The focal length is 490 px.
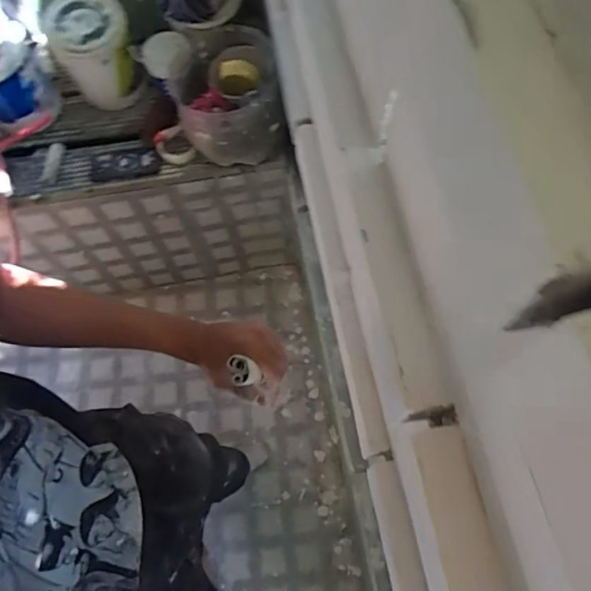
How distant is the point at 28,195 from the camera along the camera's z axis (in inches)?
45.74

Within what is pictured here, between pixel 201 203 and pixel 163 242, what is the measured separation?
7.85 inches

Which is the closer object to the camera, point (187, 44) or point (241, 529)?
point (187, 44)

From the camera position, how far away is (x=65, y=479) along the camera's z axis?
1.378 ft

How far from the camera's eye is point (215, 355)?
0.530m

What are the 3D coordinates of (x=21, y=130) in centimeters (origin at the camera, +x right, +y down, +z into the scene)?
(-63.8, -38.5, 118.2)

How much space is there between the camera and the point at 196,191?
4.035 feet

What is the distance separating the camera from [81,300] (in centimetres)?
52.0

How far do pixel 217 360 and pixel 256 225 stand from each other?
97.1 cm

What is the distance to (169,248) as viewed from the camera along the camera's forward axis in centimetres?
144.3

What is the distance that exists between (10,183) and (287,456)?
1.016 metres

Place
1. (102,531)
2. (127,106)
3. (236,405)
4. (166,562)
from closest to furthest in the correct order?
(102,531), (166,562), (127,106), (236,405)

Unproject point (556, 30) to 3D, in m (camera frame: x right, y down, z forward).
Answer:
(0.113, -0.114, 0.210)

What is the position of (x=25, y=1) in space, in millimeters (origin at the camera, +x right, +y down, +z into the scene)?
(-624, -679, 1176)

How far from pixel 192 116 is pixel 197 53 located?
20.1 cm

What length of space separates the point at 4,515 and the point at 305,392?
123.4 centimetres

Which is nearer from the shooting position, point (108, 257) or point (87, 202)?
point (87, 202)

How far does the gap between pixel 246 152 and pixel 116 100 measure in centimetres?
36.7

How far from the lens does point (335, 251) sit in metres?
0.814

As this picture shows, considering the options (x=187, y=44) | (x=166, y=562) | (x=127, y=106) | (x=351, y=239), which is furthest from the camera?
(x=127, y=106)

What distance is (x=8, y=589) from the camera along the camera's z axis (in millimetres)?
314

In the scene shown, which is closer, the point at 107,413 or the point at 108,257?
the point at 107,413

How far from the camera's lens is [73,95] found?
4.229 feet
